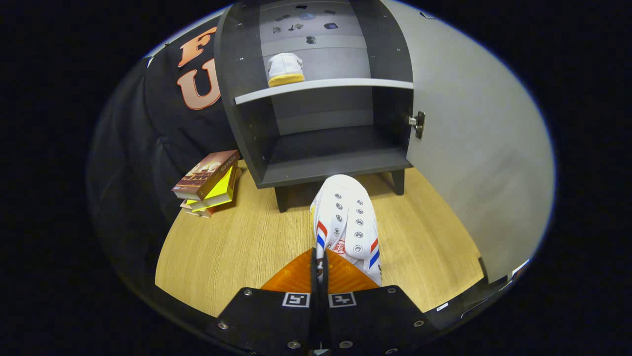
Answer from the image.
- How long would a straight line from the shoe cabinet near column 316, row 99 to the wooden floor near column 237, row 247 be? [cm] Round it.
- It's about 54 cm.
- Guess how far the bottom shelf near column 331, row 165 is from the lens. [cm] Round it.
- I'd estimate 36 cm.
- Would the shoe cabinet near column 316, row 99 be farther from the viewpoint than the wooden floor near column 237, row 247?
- yes
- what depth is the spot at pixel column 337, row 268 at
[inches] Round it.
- Roughly 4 in.
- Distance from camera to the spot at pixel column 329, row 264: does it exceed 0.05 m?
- yes
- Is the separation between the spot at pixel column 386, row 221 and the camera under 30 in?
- yes
